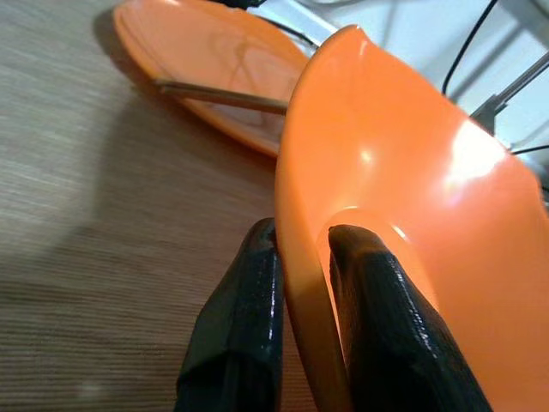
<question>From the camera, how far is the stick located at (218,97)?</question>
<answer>Approx. 0.185m</answer>
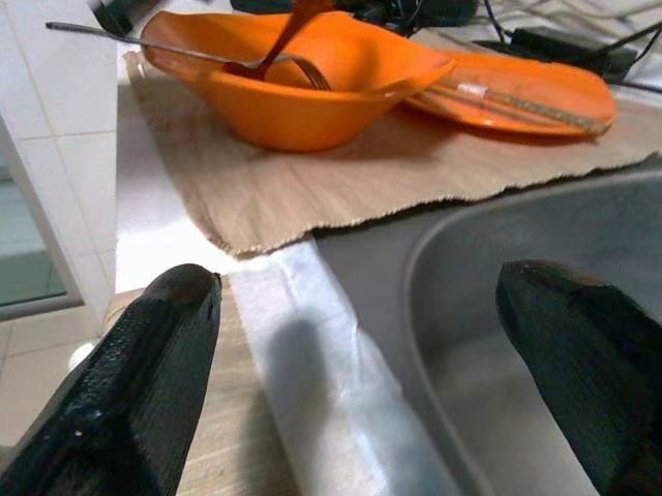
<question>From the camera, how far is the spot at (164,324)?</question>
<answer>Approx. 0.070m</answer>
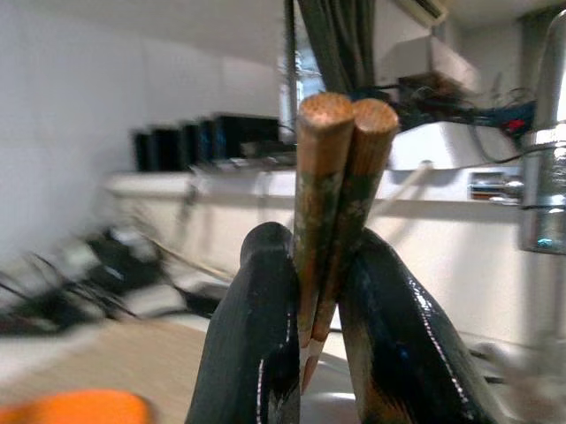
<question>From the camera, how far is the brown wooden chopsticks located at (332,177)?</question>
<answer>Approx. 0.062m</answer>
